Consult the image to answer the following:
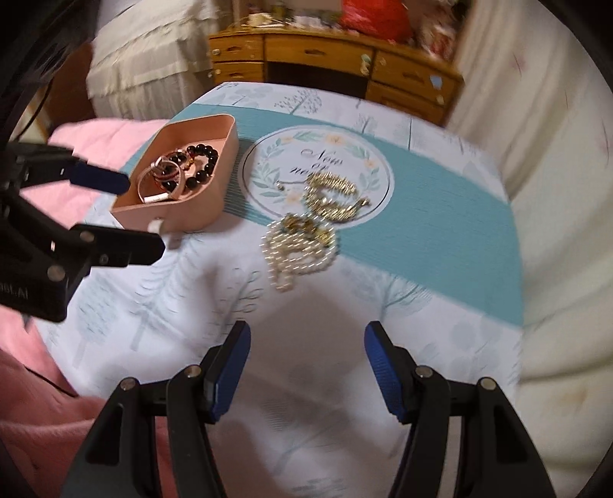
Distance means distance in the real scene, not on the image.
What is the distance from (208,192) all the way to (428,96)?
0.95 m

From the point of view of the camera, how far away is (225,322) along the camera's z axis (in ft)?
0.66

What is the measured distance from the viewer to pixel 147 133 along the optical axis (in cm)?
53.6

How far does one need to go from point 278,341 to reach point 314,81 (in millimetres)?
1084

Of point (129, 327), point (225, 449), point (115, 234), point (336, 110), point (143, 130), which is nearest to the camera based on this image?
point (115, 234)

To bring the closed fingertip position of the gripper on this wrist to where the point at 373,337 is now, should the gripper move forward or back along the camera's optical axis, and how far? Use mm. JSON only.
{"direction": "back", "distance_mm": 24}

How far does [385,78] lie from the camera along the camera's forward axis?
2.241 feet

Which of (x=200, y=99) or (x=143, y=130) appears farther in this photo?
(x=143, y=130)

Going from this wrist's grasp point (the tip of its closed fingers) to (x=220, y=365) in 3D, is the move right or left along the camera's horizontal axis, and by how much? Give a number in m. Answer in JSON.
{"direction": "left", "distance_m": 0.035}

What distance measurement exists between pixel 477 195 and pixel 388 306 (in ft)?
0.85

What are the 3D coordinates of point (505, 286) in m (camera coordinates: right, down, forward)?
(0.261, 0.030, 0.227)

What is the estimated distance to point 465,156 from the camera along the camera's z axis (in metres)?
0.34

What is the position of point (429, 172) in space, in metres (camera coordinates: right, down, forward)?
(0.185, -0.138, 0.302)

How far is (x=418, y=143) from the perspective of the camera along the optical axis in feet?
1.10

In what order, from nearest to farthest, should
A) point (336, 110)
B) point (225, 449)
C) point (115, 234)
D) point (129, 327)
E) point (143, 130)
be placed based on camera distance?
point (115, 234)
point (225, 449)
point (129, 327)
point (336, 110)
point (143, 130)

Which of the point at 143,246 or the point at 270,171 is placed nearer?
the point at 143,246

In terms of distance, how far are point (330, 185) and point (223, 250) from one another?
0.14 meters

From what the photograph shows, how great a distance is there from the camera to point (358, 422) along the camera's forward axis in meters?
0.17

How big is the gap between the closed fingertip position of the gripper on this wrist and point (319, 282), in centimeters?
9.4

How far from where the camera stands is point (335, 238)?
9.41 inches

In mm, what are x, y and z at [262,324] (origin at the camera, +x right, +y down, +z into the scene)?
(-40, 54, 201)

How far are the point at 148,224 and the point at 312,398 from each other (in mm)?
247

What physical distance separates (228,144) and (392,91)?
2.824 ft

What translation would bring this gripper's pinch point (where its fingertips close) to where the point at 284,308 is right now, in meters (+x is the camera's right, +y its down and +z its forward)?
(-0.021, 0.004, 0.079)

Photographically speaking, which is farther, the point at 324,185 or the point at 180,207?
the point at 324,185

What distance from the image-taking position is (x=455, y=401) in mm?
61

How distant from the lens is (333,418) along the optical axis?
16.7cm
